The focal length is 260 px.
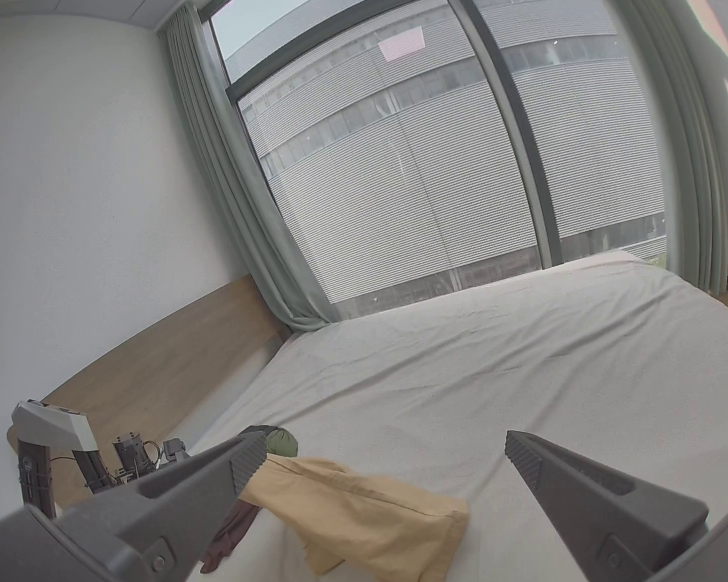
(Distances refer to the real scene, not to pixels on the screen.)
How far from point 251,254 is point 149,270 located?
1.852 ft

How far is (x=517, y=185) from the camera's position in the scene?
1.16 m

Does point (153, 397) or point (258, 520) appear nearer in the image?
point (258, 520)

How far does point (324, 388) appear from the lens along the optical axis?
925mm

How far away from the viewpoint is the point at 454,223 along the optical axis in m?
1.32

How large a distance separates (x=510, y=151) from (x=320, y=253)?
47.70 inches

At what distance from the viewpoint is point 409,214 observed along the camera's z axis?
1372 mm

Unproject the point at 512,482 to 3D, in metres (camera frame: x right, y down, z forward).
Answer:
(0.265, 0.346, 0.352)

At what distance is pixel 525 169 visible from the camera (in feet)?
3.44

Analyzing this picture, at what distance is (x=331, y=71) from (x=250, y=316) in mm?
1464

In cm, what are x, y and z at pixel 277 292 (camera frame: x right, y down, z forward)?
(-50.9, 0.7, 148.9)

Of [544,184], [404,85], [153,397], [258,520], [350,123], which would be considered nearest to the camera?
[258,520]

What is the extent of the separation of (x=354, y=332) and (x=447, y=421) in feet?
2.67

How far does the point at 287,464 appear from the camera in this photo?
0.39m

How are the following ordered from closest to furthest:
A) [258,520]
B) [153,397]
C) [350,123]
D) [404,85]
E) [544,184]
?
[258,520] → [153,397] → [544,184] → [404,85] → [350,123]

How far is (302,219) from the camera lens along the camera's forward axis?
154.7 cm

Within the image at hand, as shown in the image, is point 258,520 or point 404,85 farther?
point 404,85

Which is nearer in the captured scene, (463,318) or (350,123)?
(463,318)

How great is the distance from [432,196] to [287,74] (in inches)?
45.68

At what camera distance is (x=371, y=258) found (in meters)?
1.51

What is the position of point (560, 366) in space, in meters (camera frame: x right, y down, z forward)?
(0.508, 0.191, 0.545)

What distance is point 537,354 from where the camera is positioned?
625mm

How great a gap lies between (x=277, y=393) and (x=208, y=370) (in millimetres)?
380
